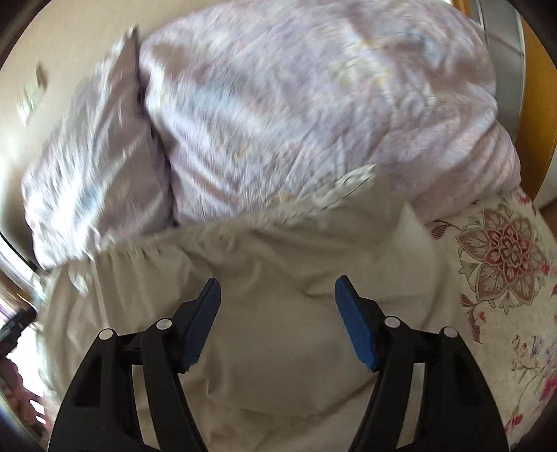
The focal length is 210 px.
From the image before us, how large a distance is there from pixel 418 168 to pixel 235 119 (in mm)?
201

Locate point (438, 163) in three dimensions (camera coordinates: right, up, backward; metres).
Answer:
(0.181, 0.070, -0.184)

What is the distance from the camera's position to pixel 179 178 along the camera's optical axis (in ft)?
0.832

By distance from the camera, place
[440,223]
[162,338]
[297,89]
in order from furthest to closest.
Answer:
[440,223]
[297,89]
[162,338]

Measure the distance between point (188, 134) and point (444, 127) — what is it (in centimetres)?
28.7

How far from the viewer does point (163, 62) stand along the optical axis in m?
0.171

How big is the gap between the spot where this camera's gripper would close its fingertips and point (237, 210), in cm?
13.4

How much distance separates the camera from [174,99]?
182 mm

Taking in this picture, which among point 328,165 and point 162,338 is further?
point 328,165

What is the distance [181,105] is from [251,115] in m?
0.081

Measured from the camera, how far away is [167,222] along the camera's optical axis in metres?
0.271

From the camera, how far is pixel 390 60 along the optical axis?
0.138m

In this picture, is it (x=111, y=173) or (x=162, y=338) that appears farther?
(x=111, y=173)

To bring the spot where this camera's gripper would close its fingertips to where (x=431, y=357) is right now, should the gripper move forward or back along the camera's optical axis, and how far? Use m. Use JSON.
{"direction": "back", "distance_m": 0.078}

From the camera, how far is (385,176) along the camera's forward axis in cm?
20.0

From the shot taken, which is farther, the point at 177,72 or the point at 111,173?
the point at 111,173

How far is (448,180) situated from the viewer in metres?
0.190

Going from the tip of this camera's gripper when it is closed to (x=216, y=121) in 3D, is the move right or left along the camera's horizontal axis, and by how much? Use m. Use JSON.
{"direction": "left", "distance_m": 0.063}

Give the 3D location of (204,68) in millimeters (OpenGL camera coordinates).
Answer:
(-77, 166, -171)

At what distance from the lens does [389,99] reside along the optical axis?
6.13 inches

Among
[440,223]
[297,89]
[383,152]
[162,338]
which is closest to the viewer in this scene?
[162,338]

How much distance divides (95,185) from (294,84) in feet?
0.979

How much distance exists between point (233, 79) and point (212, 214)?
0.158 m

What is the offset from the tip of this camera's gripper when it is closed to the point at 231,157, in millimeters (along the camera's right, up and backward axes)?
(-49, 107, -84)

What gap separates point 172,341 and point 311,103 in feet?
0.658

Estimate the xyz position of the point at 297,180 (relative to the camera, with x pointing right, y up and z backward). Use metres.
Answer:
(0.021, 0.048, -0.223)

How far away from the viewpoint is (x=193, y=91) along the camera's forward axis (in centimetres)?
17.7
